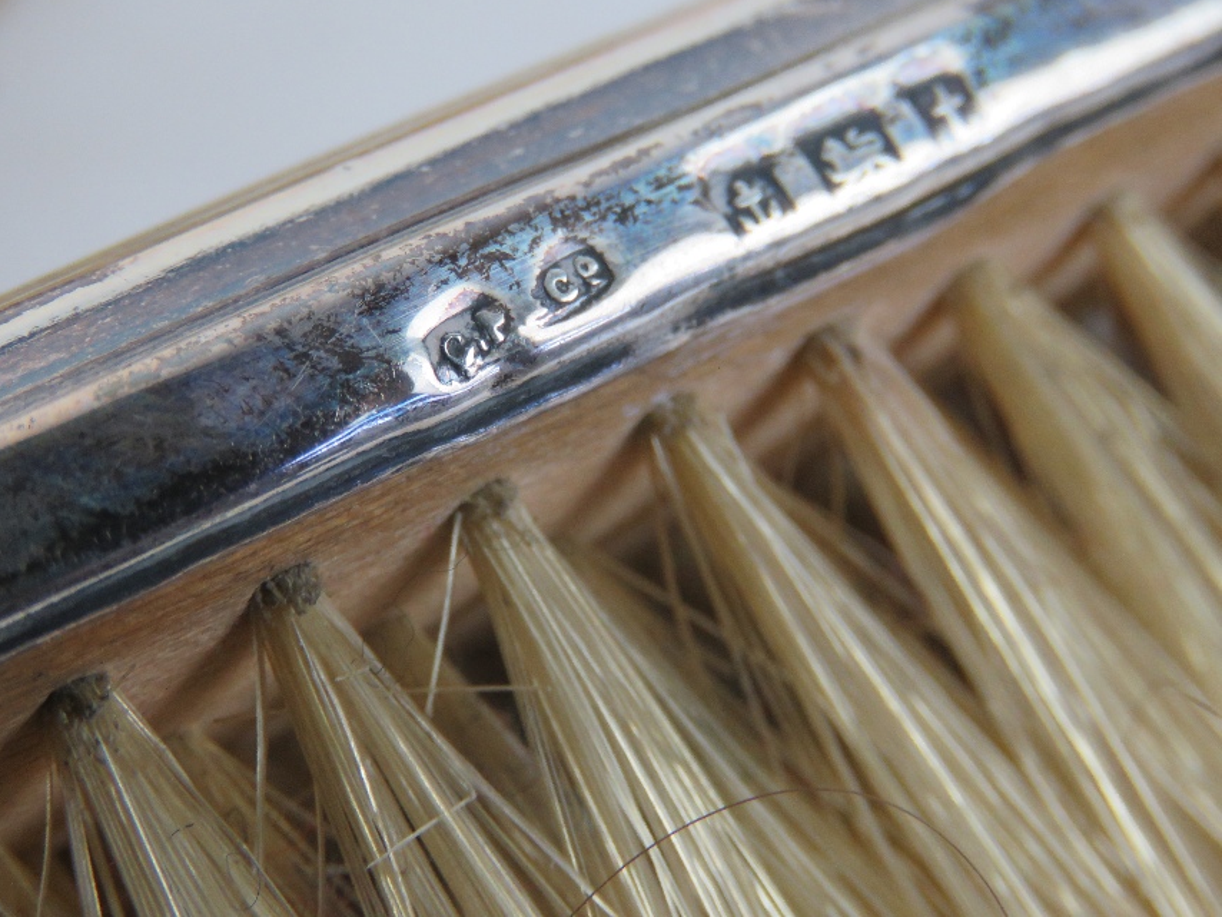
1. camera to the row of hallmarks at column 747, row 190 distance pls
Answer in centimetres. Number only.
4.8
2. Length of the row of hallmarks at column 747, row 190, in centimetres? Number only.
1.6
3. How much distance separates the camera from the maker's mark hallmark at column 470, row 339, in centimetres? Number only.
4.6
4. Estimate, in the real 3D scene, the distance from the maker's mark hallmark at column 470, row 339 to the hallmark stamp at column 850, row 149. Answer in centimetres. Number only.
1.2
